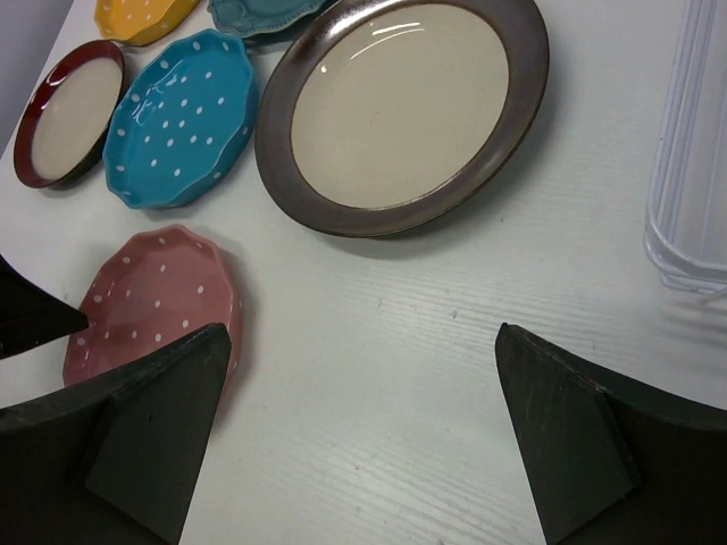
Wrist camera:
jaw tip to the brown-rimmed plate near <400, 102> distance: 23.7 centimeters
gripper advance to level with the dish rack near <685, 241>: 8.4 centimeters
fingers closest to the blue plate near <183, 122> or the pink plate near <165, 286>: the pink plate
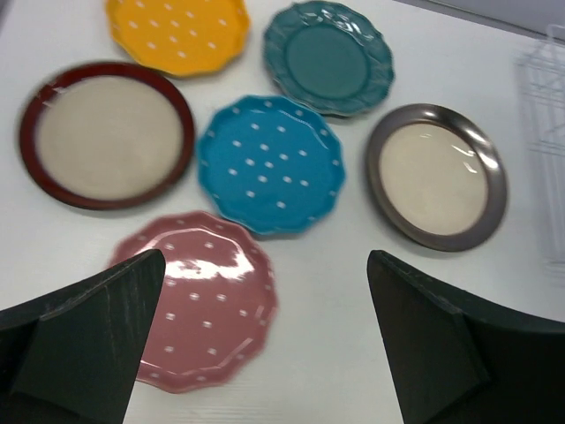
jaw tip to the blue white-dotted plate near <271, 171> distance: 31.8 centimeters
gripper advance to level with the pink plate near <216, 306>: 9.2 centimeters
